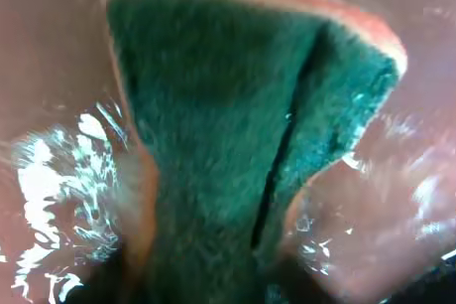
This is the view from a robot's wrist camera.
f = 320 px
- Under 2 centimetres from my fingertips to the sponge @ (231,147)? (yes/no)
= no
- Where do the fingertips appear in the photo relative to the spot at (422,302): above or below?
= above
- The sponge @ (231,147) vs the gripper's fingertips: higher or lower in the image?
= higher
